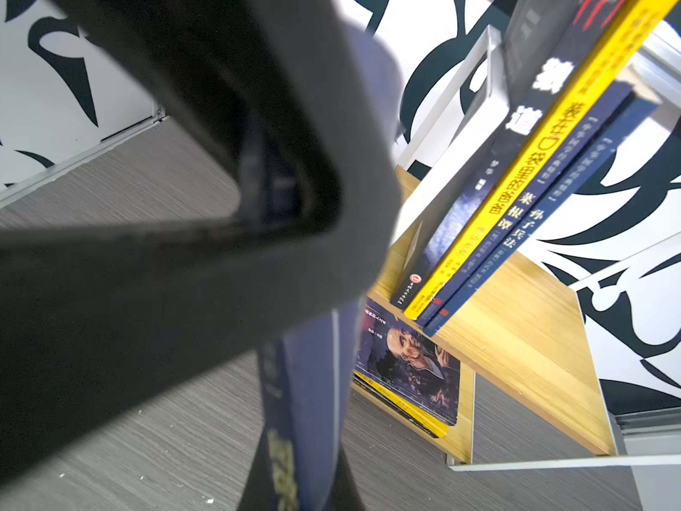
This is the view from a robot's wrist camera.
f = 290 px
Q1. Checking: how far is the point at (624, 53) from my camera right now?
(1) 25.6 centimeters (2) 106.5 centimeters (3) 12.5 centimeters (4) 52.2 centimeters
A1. 3

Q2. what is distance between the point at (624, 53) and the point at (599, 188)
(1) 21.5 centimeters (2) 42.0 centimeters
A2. 2

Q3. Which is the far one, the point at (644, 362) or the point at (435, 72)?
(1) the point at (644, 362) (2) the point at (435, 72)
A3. 1

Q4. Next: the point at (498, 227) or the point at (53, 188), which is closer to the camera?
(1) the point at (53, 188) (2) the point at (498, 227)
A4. 2

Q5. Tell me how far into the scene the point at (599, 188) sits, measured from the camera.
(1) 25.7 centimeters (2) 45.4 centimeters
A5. 2

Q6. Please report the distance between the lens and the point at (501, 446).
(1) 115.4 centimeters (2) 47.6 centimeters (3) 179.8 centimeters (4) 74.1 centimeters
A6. 2

